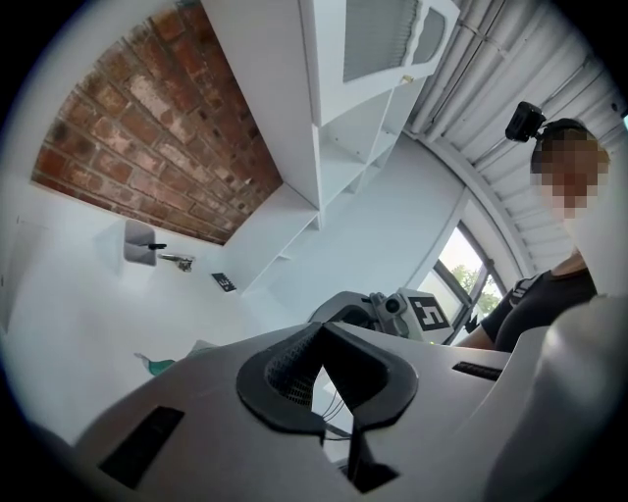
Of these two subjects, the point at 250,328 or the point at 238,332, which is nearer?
the point at 238,332

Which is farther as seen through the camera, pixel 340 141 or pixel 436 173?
pixel 436 173

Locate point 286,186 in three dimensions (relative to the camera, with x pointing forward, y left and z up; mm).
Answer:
(647, 146, 291)

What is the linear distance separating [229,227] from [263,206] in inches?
9.58

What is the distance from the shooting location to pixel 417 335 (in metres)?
0.133

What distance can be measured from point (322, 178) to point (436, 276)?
1.570 m

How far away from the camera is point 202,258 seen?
21.22 inches

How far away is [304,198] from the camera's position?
63.3 cm

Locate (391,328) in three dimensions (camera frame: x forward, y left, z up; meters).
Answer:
(0.156, -0.088, -0.096)

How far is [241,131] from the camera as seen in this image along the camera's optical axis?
1.267ft

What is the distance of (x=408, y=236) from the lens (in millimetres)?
1032

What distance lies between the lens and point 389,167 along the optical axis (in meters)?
1.096

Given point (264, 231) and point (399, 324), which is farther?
point (264, 231)

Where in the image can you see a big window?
(462, 279)

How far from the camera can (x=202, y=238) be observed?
1.947 ft

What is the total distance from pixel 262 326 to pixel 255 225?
16.87 inches

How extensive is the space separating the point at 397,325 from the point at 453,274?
187.9cm

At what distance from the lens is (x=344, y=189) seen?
2.994 ft
